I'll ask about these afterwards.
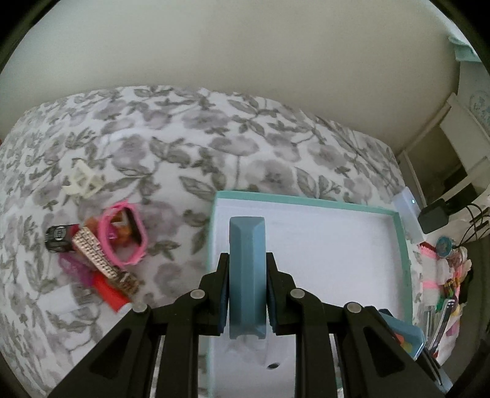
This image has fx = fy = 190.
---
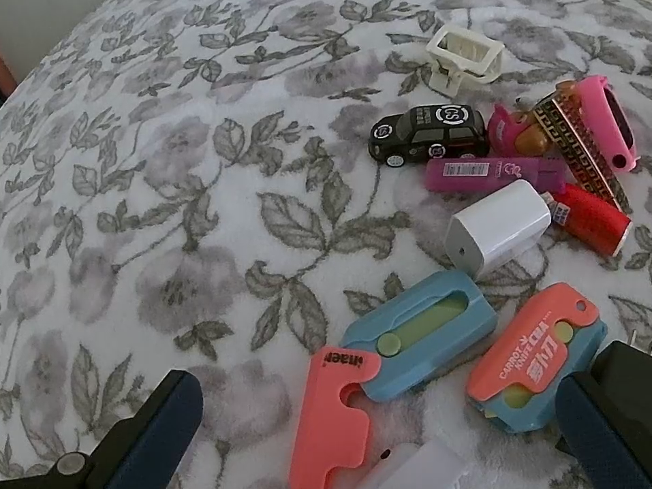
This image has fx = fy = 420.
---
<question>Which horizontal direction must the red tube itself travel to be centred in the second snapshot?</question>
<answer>Left</answer>
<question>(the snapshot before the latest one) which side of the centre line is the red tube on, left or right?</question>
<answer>Left</answer>
